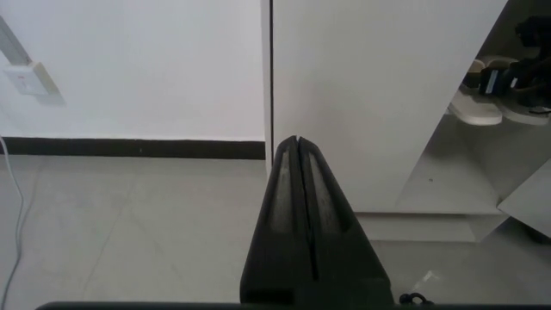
The distance between the lens and the white slippers at column 482, row 98 is 373 mm.
The distance between the lens and point column 87, row 225 is 606 mm.
The distance between the lens and point column 195, row 220 is 611 mm.
The distance between the lens and point column 398, row 143 is 375 mm.
The distance between the lens and point column 360, row 90 is 317 mm.
The distance between the lens and point column 81, row 18 is 495 mm.
